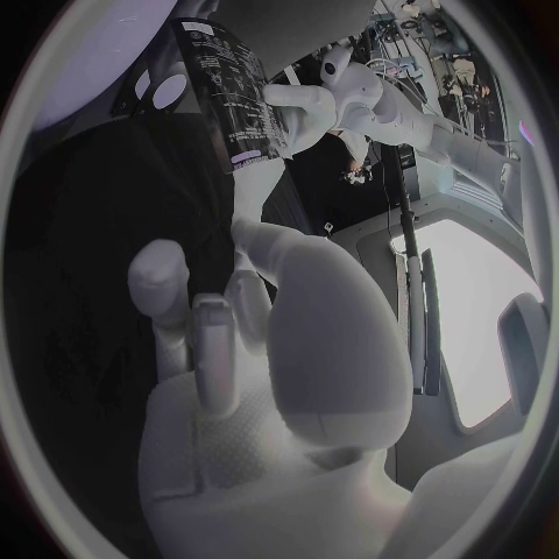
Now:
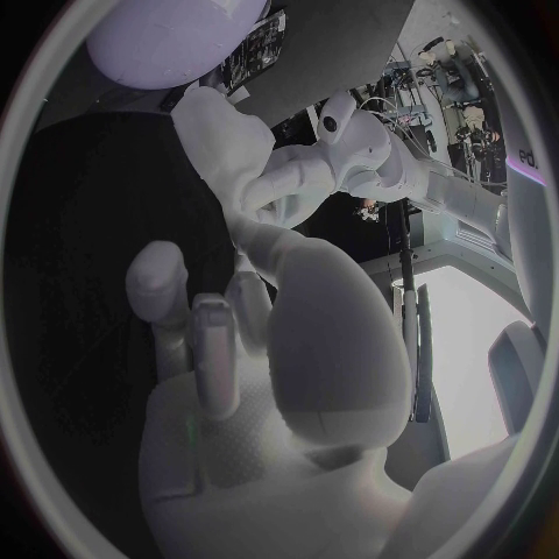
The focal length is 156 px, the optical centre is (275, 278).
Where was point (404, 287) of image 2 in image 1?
[407, 252]
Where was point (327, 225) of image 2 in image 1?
[320, 189]
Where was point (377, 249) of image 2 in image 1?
[374, 207]
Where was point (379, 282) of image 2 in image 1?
[377, 241]
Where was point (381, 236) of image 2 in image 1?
[376, 194]
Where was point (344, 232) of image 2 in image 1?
[338, 194]
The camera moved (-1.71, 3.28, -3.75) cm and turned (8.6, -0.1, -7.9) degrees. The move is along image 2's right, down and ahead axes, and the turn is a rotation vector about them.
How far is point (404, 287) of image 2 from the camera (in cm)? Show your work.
In image 1: (407, 252)
Lens distortion: too large to triangulate
Estimated depth: about 47.7 cm
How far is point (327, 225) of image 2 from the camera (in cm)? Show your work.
In image 1: (320, 189)
Lens distortion: too large to triangulate
Estimated depth: about 289.6 cm
